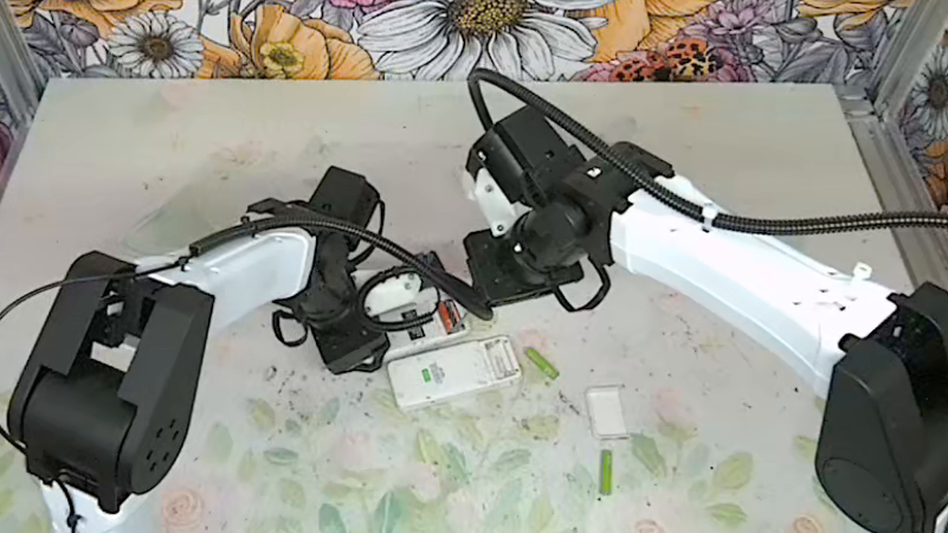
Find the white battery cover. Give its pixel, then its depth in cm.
(606, 415), 94.2 cm
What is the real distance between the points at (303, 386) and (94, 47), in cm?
57.4
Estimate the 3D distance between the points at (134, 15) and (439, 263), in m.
0.565
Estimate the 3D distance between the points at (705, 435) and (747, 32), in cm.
56.1
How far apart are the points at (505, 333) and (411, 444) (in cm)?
16.1
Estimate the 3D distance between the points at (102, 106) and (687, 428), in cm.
85.9
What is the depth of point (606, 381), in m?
0.973
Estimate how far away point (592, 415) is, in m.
0.938
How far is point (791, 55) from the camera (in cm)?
124.2
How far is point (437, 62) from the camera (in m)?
1.243
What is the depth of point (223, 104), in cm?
124.8
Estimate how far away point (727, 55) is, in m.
1.240
